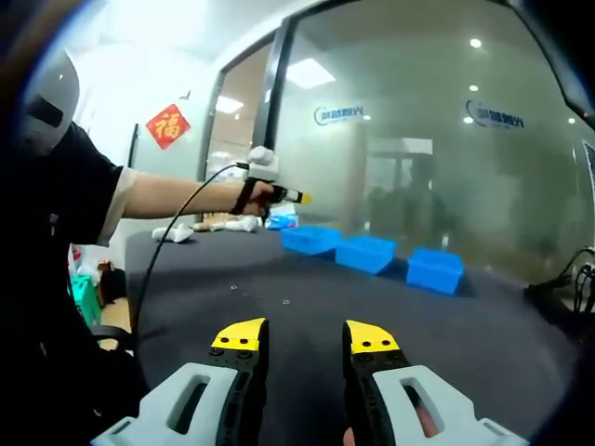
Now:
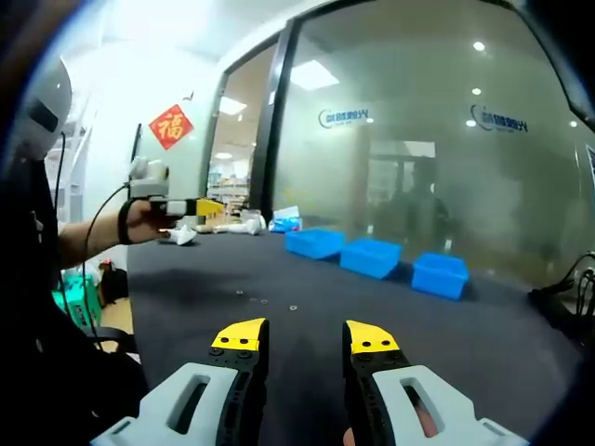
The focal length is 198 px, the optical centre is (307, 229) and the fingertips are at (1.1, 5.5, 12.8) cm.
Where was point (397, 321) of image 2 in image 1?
[393, 319]
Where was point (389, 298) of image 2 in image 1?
[384, 294]
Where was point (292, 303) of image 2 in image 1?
[286, 298]
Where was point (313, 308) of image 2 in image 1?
[308, 303]
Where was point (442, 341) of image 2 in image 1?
[436, 337]
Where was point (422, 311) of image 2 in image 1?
[417, 307]
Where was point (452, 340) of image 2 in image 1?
[447, 336]
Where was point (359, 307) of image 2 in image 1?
[355, 303]
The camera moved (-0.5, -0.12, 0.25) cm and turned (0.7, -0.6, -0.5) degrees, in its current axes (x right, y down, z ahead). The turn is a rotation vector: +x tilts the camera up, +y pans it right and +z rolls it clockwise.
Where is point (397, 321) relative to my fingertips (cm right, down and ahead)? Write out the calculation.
In image 1: (393, 319)
Lens distortion: too large to triangulate
Depth by eye ≈ 23.2 cm
Right of the camera ≈ 12.6 cm
Down from the camera ≈ 12.9 cm
Offset = (right, down, depth) − fingertips = (12.6, 12.9, 23.2) − (1.1, 5.5, 12.8) = (11.5, 7.4, 10.4) cm
Between the fingers? no
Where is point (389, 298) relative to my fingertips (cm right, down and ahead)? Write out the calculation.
In image 1: (384, 294)
Lens distortion: small
Corrected for the turn = (384, 294) rotated by (-0.7, 0.6, 0.5) degrees = (386, 298)
Parallax in x = 386 − 389 = -3 px, too small to triangulate
Depth by eye ≈ 30.7 cm
Right of the camera ≈ 14.2 cm
Down from the camera ≈ 12.1 cm
Offset = (right, down, depth) − fingertips = (14.2, 12.1, 30.7) − (1.1, 5.5, 12.8) = (13.1, 6.6, 17.9) cm
Between the fingers? no
